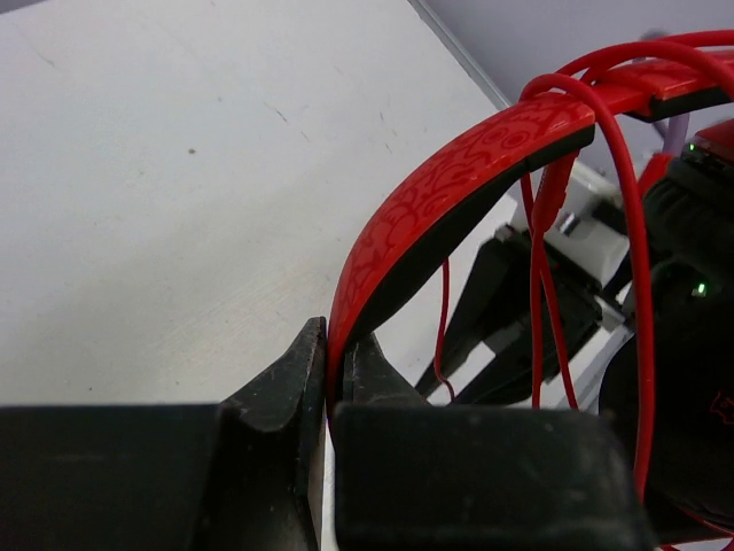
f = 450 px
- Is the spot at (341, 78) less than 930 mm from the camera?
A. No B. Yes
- B.
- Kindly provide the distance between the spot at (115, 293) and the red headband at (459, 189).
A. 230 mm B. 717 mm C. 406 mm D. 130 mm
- C.
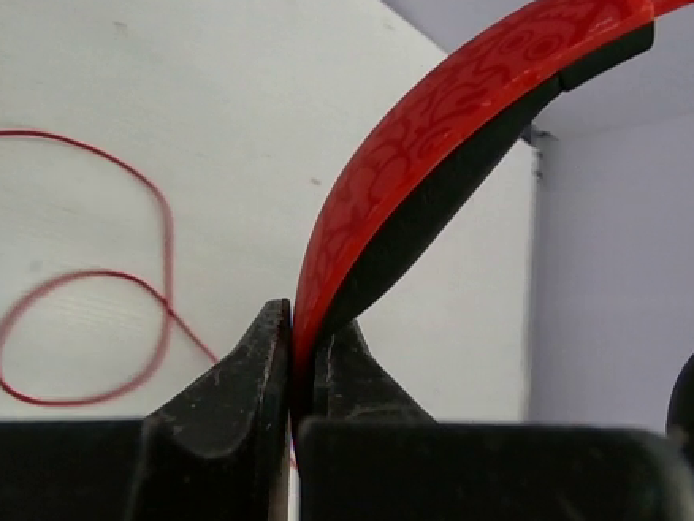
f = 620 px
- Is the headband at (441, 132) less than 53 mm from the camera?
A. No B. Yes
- A.
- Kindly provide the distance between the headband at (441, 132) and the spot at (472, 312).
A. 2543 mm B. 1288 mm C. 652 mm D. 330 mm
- C.
